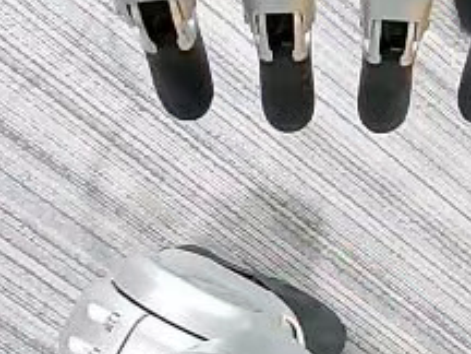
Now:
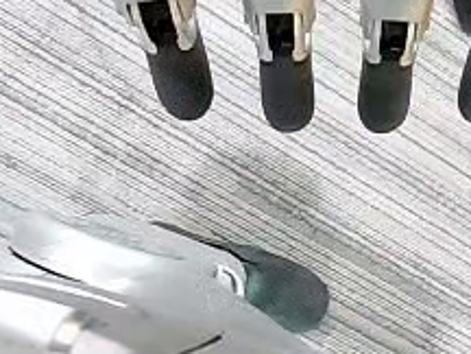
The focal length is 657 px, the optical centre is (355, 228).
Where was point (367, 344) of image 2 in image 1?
out of view
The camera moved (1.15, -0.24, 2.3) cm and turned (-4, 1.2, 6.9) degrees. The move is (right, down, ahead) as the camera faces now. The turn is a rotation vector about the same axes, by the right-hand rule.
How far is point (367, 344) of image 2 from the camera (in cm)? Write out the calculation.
In image 1: out of view, so can't triangulate
Depth by eye ≈ 62.0 cm
